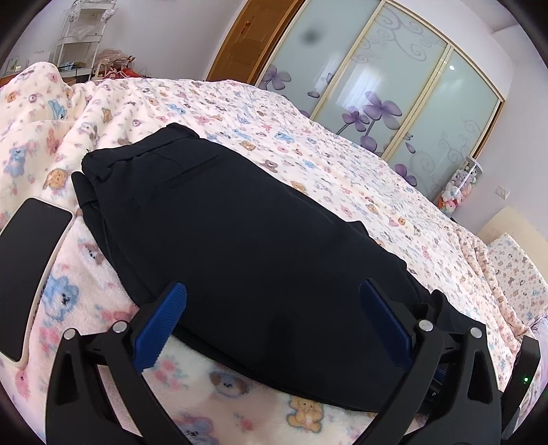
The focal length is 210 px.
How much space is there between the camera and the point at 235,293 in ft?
0.43

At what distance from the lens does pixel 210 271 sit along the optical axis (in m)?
0.13

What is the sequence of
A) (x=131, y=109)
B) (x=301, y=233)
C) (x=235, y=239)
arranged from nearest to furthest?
(x=235, y=239)
(x=301, y=233)
(x=131, y=109)

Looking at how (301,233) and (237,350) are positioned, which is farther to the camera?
(301,233)

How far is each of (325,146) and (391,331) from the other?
727 millimetres

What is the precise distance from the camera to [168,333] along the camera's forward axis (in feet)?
0.25

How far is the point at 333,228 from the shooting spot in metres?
0.23

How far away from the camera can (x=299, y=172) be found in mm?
399

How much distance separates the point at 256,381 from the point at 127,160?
21.2cm

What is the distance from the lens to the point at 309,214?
231mm

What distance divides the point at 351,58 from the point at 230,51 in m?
1.81

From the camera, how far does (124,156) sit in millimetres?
161

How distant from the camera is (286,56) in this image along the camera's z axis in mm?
1715

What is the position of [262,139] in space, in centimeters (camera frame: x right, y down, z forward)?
(-2.5, -18.9, 45.0)

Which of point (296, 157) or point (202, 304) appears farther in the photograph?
point (296, 157)

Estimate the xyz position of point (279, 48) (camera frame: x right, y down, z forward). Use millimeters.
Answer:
(60, -1878, 1685)

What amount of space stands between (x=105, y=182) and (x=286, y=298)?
174 millimetres
